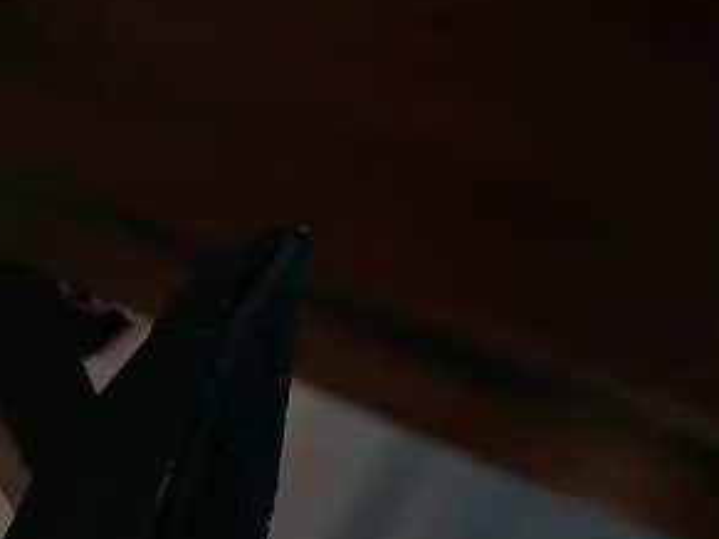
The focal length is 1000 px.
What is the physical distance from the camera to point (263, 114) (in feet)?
0.845

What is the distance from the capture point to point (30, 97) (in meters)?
0.269

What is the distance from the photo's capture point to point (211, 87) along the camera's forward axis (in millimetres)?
267

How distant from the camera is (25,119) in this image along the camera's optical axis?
0.263 metres

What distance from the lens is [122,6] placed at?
0.978 feet

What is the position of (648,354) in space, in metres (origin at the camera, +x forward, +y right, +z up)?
(0.195, 0.056, -0.017)

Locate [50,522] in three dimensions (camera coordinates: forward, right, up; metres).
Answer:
(0.074, -0.021, -0.017)

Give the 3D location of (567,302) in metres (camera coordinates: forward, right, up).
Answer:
(0.207, 0.043, -0.007)

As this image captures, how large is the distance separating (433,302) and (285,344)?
0.368 feet

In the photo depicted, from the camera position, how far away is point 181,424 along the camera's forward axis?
0.078 metres

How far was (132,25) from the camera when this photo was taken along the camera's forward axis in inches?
11.44

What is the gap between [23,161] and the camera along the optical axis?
9.95 inches

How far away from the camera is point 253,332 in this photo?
90 millimetres
